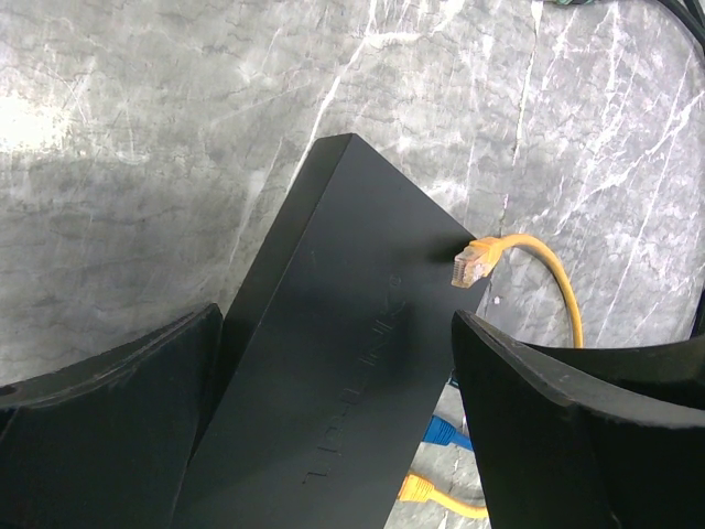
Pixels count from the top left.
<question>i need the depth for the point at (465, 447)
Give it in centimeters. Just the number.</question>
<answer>23</answer>
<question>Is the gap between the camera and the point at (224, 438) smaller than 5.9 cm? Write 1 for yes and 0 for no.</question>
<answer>0</answer>
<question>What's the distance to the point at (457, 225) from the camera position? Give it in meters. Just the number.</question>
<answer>0.18</answer>
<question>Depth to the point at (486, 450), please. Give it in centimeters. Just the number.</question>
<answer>11</answer>
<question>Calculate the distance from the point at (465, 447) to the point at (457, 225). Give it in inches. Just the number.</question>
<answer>5</answer>
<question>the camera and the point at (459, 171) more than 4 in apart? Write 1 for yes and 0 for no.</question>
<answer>1</answer>
